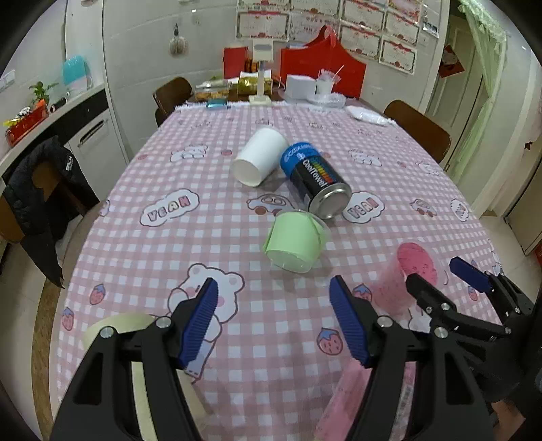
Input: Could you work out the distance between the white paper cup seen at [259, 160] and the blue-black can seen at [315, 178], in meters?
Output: ~0.089 m
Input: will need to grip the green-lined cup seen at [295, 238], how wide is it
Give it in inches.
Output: 2.3 in wide.
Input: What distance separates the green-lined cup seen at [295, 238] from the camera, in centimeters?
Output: Maybe 20.0 cm.
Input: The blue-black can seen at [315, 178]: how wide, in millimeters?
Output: It measures about 60 mm.
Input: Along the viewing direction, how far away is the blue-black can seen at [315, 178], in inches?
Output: Roughly 10.0 in.
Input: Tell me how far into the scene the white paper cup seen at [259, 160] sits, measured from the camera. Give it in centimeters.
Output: 29.2 cm from the camera.
